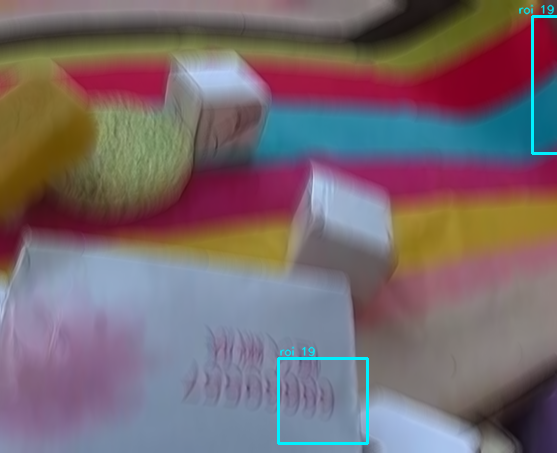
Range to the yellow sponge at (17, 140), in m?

0.173

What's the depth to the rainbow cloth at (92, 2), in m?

0.409

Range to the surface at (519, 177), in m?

0.400

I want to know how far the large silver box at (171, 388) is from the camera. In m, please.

0.096

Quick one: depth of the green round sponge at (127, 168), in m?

0.214

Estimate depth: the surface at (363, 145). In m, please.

0.328

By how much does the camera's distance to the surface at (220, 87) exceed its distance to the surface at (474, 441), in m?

0.119

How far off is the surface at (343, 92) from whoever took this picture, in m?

0.386

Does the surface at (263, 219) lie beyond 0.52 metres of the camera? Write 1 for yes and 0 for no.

0

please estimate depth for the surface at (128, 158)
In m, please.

0.219

